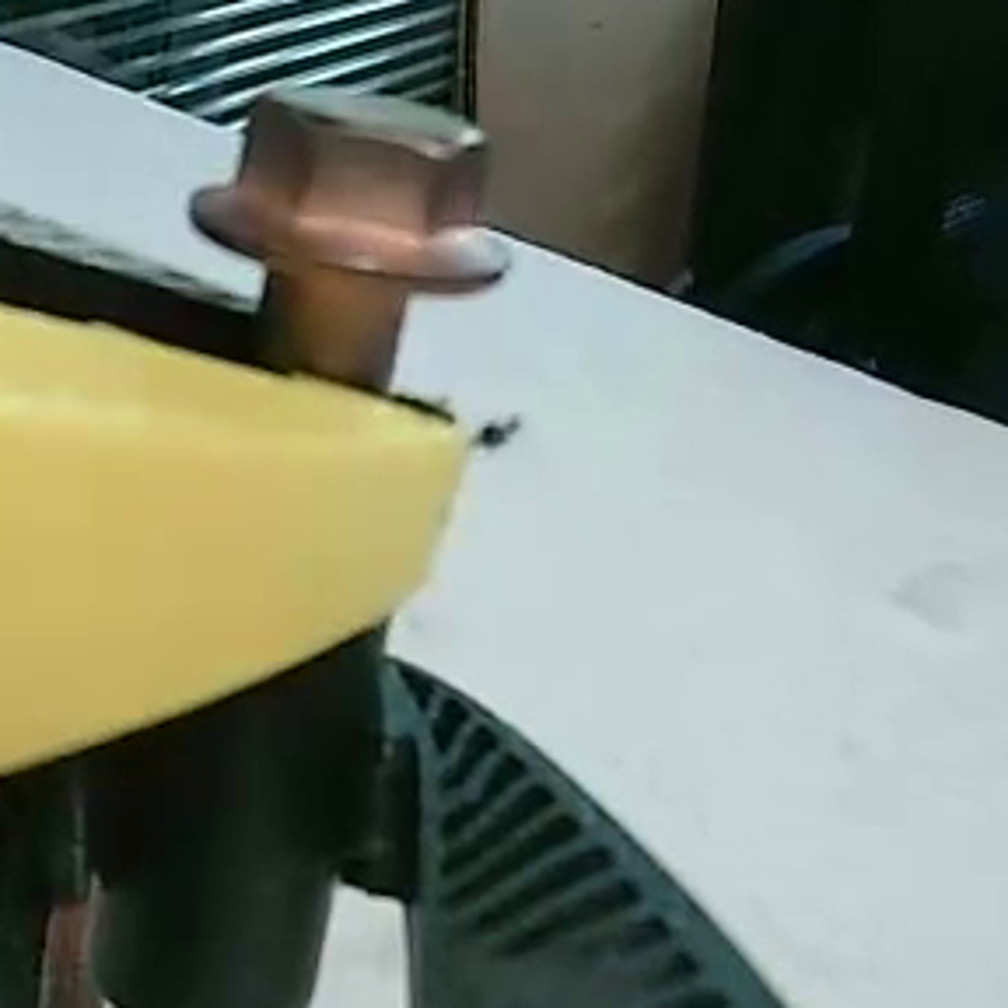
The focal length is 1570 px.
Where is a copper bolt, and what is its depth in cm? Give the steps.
Location: (351, 201)
Edges: (264, 298), (455, 119)
Apparent size = √((455 - 264)² + (298 - 119)²) = 262 px
Actual size ≈ 1.8 cm
Depth = focal length · actual size / apparent size = 1570 · 1.8 / 262 = 10.8 cm
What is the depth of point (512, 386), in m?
0.487
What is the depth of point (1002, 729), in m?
0.368
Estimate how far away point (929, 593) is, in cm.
41.4
